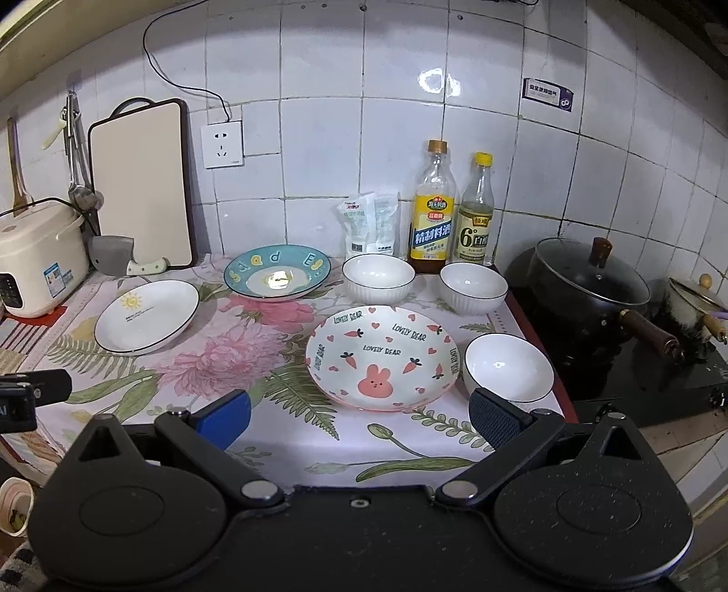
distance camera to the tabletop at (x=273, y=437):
35.5 cm
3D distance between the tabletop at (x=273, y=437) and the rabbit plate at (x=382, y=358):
18.3 cm
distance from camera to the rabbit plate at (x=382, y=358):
45.7 cm
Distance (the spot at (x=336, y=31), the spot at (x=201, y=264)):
54.8 cm
